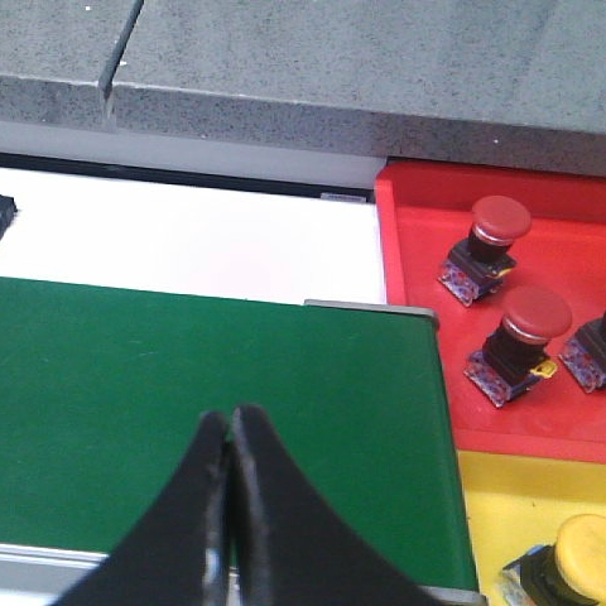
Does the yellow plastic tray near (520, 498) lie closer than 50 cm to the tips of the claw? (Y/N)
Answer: Y
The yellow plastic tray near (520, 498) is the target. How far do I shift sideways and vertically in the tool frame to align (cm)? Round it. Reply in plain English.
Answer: The alignment correction needed for the yellow plastic tray near (520, 498) in the tool frame is 17 cm to the right and 17 cm down.
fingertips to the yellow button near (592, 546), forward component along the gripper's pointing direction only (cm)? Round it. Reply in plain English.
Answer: Moving straight along its axis, the tool tip reaches the level of the yellow button near (592, 546) after 12 cm.
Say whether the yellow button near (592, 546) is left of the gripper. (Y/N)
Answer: N
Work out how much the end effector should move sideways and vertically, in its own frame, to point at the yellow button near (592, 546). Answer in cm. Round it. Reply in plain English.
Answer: The sideways and vertical offset from the gripper's axis to the yellow button near (592, 546) is 16 cm to the right and 13 cm down.
